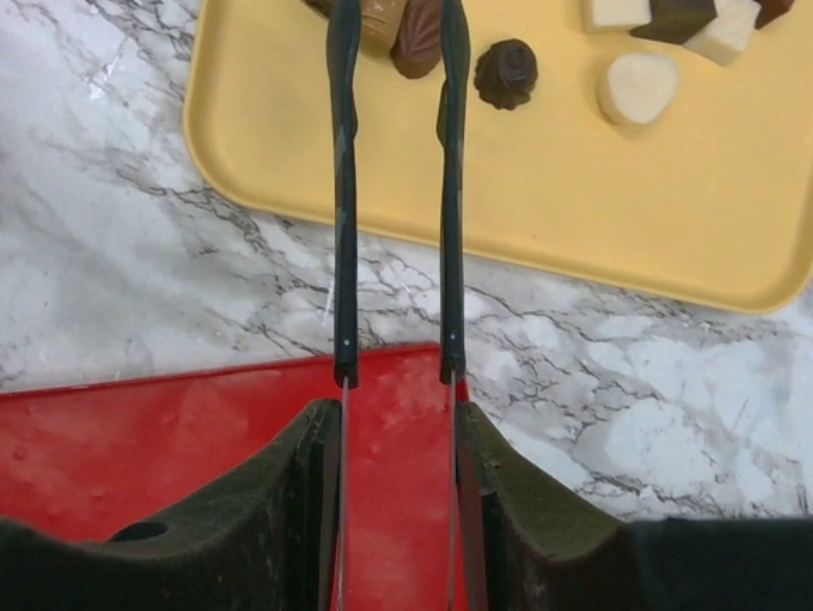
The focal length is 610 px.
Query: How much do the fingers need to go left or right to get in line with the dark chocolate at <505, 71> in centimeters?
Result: right by 4.2 centimetres
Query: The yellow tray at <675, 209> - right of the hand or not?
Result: yes
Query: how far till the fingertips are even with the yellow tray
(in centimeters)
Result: ~15.9 centimetres
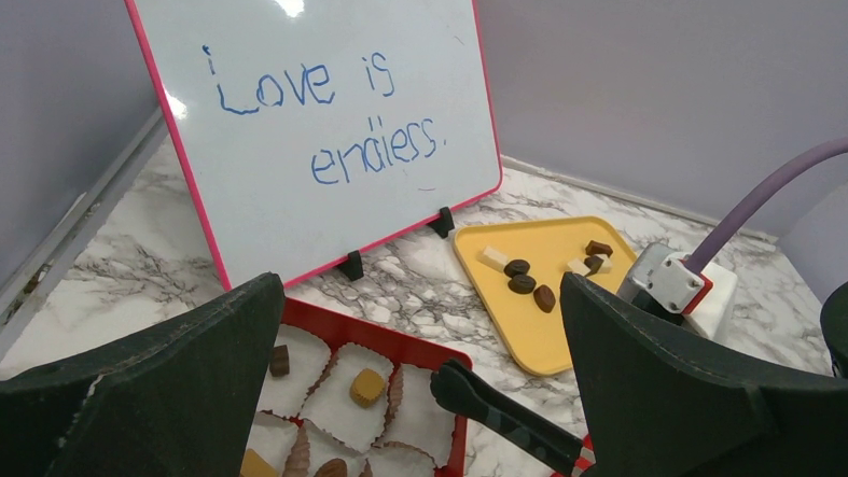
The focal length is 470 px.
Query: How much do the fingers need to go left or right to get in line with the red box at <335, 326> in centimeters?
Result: left by 9.0 centimetres
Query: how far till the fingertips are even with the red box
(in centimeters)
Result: ~12.2 centimetres
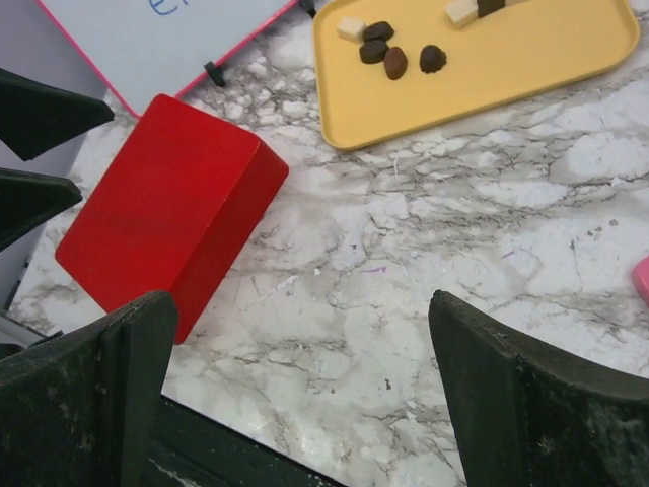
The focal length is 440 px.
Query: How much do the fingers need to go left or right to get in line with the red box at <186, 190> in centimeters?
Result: left by 13.6 centimetres
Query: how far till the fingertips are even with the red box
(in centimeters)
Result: ~27.5 centimetres
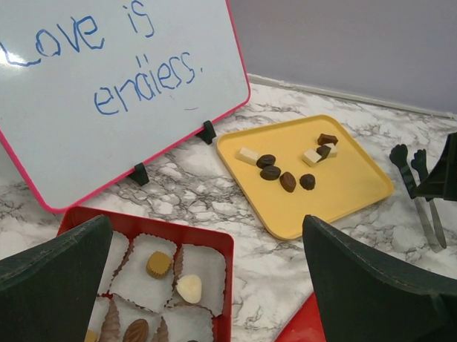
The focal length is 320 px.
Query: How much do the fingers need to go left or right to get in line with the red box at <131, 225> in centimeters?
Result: left by 10.1 centimetres
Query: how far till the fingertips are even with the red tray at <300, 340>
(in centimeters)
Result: ~2.3 centimetres
